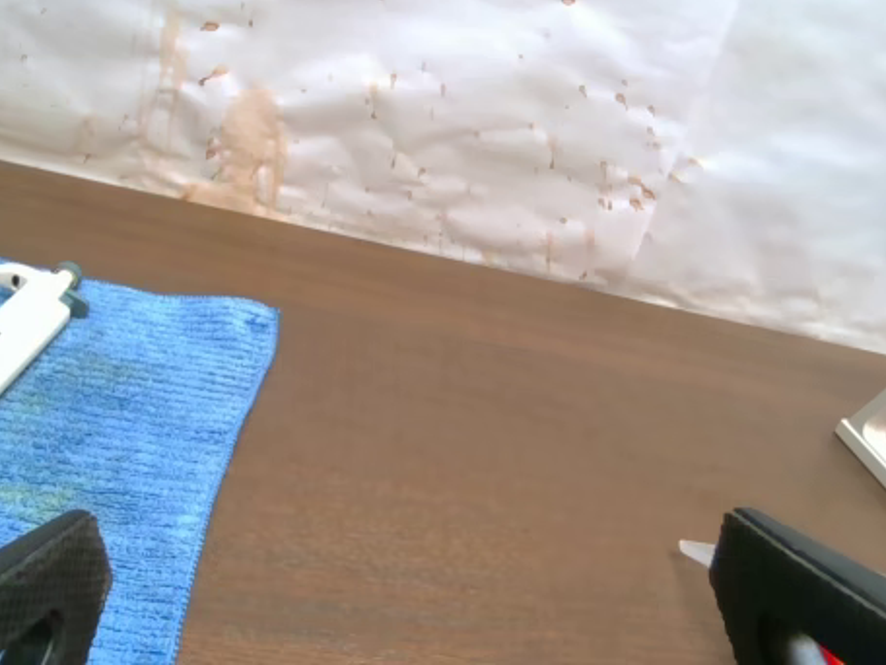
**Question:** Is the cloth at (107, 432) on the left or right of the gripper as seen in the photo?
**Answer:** left

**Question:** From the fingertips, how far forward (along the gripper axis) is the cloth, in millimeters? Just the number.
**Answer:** 180

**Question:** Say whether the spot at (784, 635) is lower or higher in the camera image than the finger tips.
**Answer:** lower

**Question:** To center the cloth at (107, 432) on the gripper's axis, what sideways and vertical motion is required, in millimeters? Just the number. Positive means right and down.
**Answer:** (-159, 122)

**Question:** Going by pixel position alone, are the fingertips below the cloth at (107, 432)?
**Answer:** yes

